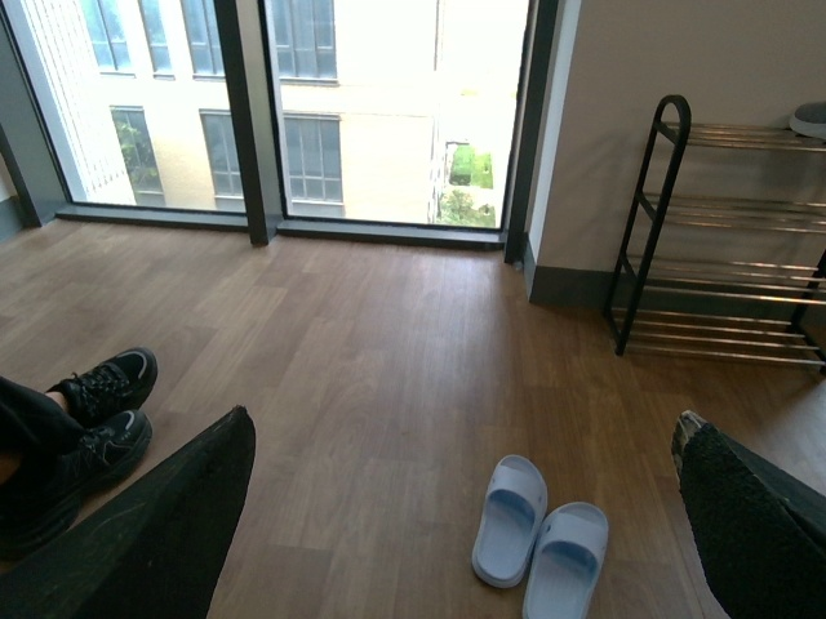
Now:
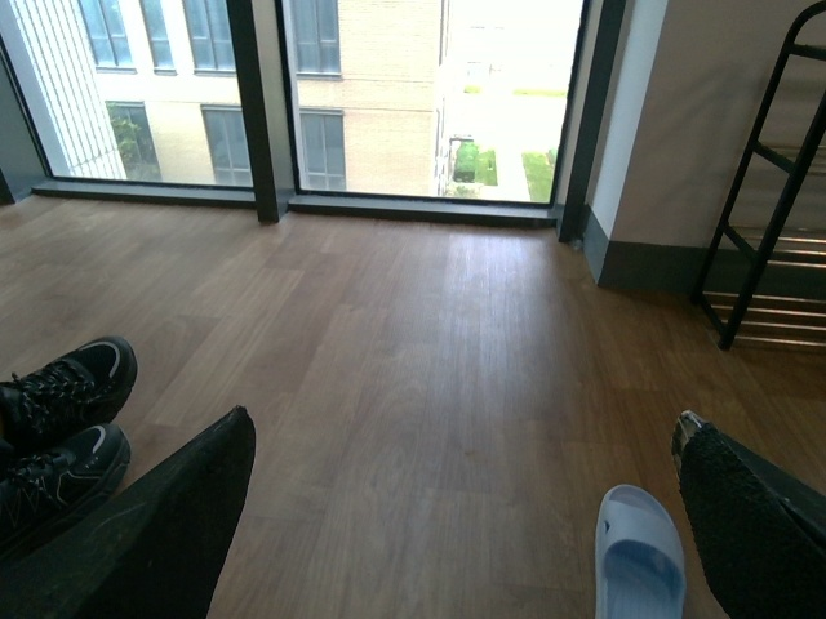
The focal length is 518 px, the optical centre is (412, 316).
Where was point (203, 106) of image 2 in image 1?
[201, 110]
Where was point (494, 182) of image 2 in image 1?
[490, 185]
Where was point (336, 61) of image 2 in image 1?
[332, 67]
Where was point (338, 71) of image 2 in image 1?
[335, 77]
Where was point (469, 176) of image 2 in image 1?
[465, 179]
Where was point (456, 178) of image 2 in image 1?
[452, 181]
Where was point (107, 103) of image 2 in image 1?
[106, 108]
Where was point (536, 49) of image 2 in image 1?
hidden
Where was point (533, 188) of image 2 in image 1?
hidden
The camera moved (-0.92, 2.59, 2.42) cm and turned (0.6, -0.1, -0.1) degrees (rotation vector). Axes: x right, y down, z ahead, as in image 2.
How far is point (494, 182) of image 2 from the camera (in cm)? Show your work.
Same point in image 1: (490, 185)
Lens distortion: small
With the camera's turn undone = (490, 185) rotated by (-0.6, 0.1, 0.1) degrees = (491, 191)
Parallax in y = 191 - 182 = 9 px, too small to triangulate
Depth by eye ≈ 161.7 cm
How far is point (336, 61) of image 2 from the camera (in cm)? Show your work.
Same point in image 1: (332, 67)
Lens distortion: small
With the camera's turn undone = (332, 67) rotated by (-0.6, 0.1, 0.1) degrees = (334, 74)
Parallax in y = 74 - 61 = 13 px
Pixels from centre = 74 - 316 = -242 px
Depth = (focal length · move down - pixels from centre · move ahead) / parallax = (518 · 2.59 - (-242) · 2.42) / 13 = (1341.62 - (-585.64)) / 13 = 1927.26 / 13 = 148.3 cm
